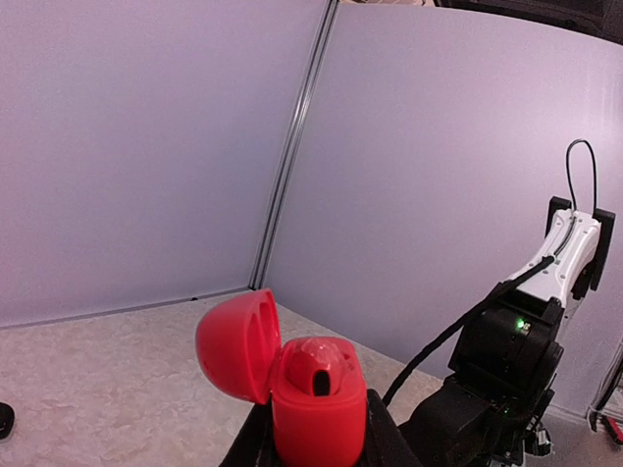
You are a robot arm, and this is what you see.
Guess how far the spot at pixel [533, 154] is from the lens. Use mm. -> around 681 mm
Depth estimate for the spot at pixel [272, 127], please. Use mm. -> around 921 mm
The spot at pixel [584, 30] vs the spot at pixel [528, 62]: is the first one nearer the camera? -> nope
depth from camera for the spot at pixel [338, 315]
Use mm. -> around 940 mm
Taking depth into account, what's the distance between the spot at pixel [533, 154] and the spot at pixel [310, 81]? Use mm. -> around 650 mm
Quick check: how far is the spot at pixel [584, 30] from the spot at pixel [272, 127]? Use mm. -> around 3039 mm
